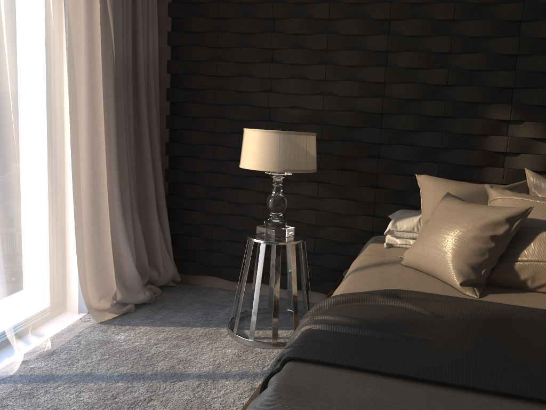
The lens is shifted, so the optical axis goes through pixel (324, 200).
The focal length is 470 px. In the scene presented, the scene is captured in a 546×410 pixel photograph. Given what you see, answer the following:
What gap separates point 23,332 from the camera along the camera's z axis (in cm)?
235

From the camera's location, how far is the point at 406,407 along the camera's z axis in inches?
46.7

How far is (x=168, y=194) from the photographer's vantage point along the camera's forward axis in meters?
3.59

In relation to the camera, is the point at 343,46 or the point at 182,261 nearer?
the point at 343,46

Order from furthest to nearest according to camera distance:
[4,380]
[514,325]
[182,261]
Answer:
[182,261] > [4,380] > [514,325]

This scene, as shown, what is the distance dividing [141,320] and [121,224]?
0.62 m

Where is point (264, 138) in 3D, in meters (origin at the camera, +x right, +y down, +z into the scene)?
(-0.33, -0.34, 2.59)

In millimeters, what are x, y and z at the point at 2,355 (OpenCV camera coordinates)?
(-1504, 726, 2192)

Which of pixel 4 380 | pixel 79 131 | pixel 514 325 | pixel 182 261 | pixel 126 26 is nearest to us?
pixel 514 325

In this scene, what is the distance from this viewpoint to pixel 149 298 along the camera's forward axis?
3.17 m

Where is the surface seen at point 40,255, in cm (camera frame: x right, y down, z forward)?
(-148, 29, 244)

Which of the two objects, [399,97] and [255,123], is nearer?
[399,97]

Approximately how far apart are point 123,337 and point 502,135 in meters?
2.60

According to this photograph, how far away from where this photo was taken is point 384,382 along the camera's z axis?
4.19 ft

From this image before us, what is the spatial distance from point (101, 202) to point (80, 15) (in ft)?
3.43

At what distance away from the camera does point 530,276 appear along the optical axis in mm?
1997

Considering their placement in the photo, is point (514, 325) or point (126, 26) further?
point (126, 26)

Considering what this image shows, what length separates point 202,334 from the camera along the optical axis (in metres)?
2.81

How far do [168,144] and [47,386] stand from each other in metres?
1.85

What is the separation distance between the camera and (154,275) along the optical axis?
335 centimetres

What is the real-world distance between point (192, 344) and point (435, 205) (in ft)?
5.15

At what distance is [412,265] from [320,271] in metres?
1.20

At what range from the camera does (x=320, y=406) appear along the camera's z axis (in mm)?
1205
